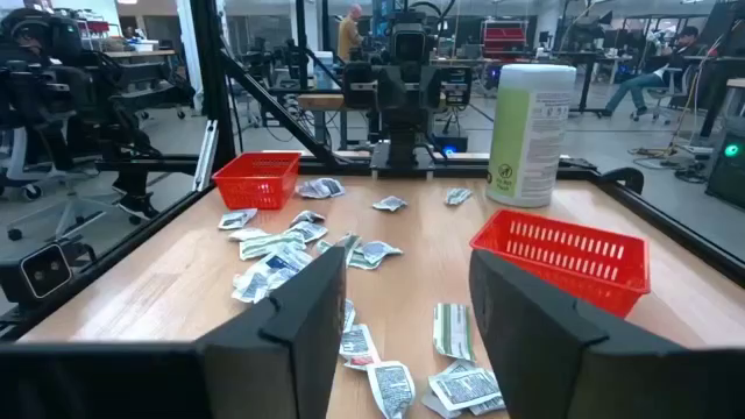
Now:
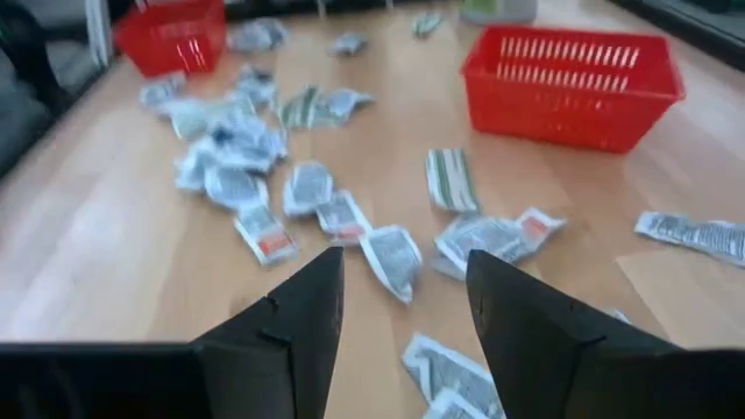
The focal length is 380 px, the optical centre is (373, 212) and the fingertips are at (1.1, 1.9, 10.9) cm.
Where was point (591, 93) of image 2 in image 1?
[583, 277]
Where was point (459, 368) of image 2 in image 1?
out of view
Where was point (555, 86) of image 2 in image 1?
[554, 266]
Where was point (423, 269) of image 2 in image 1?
[414, 402]
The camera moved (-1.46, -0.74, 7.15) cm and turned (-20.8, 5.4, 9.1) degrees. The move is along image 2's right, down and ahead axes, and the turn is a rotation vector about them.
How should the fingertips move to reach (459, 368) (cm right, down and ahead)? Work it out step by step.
In image 1: out of view, so can't triangulate
Estimated depth ≈ 17.2 cm
Right of the camera = (x − centre x) × depth / focal length = (459 − 373) × 17.2 / 380 = 3.9 cm
Down from the camera = (y − centre y) × depth / focal length = (368 − 212) × 17.2 / 380 = 7.1 cm
From the fingertips = (right, down, depth) − fingertips = (3.9, 7.1, 17.2) − (1.1, 1.9, 10.9) = (2.8, 5.2, 6.3) cm
Between the fingers? no
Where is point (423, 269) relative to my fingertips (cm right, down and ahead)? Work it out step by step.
In image 1: (414, 402)
Lens distortion: small
With the camera's turn undone = (414, 402) rotated by (20.8, -5.4, -9.1) degrees = (392, 245)
Disparity in x = 392 − 423 = -31 px
Pixels from centre = 392 − 373 = 19 px
Depth = (focal length × move right − pixels from centre × move ahead) / disparity = (380 × (-1.46) − 19 × 7.15) / (-31) = (-554.8 − 135.85) / (-31) = -690.65 / (-31) = 22.3 cm
Right of the camera = (x − centre x) × depth / focal length = (423 − 373) × 22.3 / 380 = 2.9 cm
Down from the camera = (y − centre y) × depth / focal length = (269 − 212) × 22.3 / 380 = 3.3 cm
From the fingertips = (right, down, depth) − fingertips = (2.9, 3.3, 22.3) − (1.1, 1.9, 10.9) = (1.8, 1.4, 11.4) cm
Between the fingers? no
